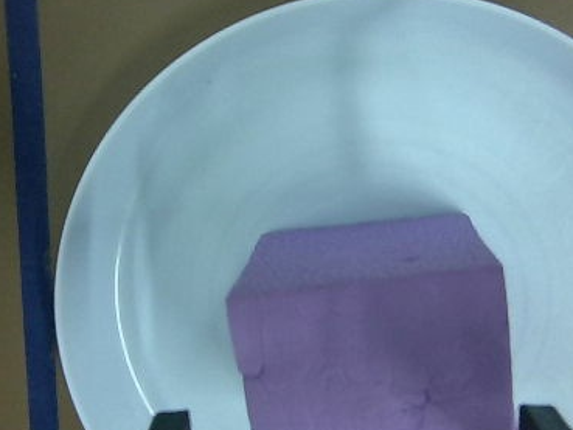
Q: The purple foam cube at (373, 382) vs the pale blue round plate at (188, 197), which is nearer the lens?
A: purple foam cube
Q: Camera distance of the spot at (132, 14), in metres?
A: 0.206
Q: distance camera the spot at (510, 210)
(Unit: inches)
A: 8.1
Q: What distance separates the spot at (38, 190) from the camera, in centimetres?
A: 22.1
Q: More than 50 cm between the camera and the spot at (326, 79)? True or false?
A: False.
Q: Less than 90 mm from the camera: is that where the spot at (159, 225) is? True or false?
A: False.
